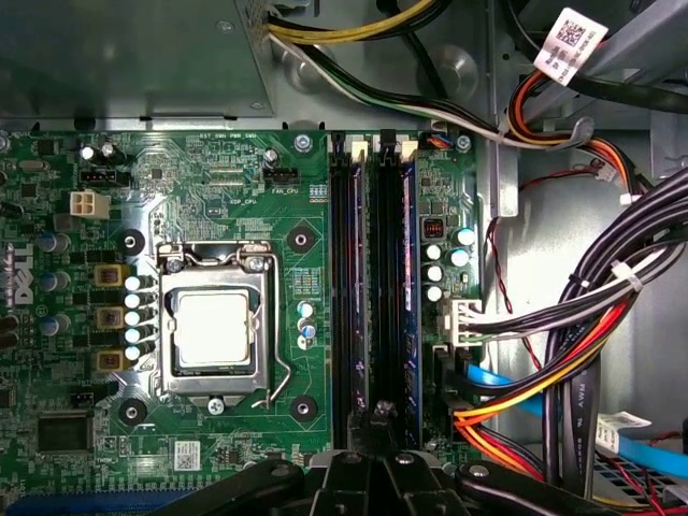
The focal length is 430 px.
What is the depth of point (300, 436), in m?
0.189
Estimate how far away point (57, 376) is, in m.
0.185
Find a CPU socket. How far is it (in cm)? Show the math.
Pixel: (218, 296)
Edges: (217, 242), (220, 395)
Apparent size = sqrt((220 - 217)^2 + (395 - 242)^2) = 153 px
Real size ≈ 6.6 cm
Distance = focal length * real size / apparent size = 430 * 6.6 / 153 = 18.5 cm
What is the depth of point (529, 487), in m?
0.092
